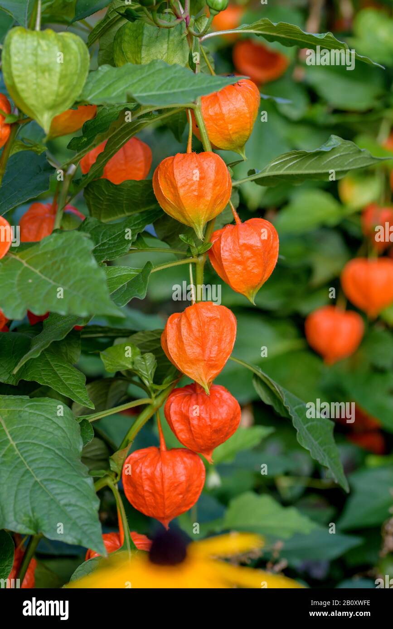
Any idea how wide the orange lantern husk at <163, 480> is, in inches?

1.9

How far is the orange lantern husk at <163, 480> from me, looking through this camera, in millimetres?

624

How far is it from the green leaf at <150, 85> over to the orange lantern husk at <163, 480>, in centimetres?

23.1

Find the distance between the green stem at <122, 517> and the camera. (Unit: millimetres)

631

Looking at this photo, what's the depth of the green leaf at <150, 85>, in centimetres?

55.2

